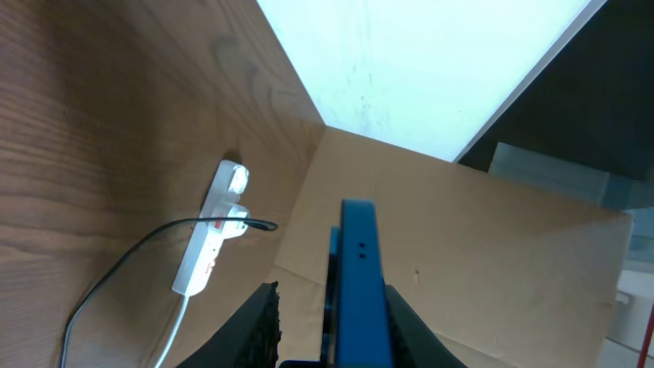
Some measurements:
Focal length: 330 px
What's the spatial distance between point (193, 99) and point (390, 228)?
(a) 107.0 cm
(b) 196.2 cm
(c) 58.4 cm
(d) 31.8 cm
c
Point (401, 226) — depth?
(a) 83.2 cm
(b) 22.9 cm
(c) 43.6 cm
a
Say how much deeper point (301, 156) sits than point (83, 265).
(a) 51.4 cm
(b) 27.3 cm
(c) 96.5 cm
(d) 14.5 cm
a
